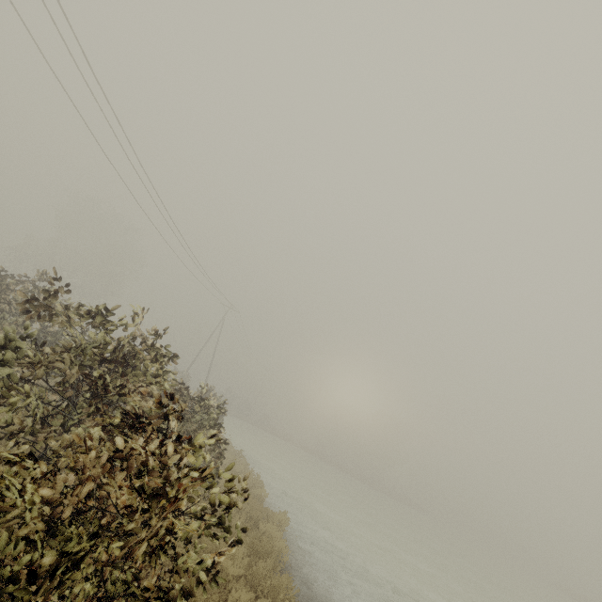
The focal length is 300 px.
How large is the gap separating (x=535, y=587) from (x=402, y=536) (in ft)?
77.2

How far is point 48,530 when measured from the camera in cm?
271

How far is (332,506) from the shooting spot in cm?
2084

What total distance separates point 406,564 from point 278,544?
12.5 meters

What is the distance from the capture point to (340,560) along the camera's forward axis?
11.1m

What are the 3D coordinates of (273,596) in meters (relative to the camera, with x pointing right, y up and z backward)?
(-0.55, -5.85, -5.96)

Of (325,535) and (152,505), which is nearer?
(152,505)

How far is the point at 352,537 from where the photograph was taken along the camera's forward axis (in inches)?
607

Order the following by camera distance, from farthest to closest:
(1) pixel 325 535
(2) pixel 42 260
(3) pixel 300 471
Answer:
(2) pixel 42 260 → (3) pixel 300 471 → (1) pixel 325 535

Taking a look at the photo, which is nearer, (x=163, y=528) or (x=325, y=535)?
(x=163, y=528)

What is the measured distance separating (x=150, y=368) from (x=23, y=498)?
4251 millimetres

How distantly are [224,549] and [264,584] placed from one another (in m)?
4.24

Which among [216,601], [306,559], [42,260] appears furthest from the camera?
[42,260]

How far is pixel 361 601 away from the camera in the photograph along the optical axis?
28.6 feet

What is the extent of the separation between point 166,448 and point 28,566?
1392mm

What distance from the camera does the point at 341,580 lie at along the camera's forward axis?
9.39 metres

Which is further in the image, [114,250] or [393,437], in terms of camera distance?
[393,437]

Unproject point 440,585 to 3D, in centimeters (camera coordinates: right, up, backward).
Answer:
(723, -1473, -1559)

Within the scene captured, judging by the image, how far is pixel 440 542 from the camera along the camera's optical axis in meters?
31.8
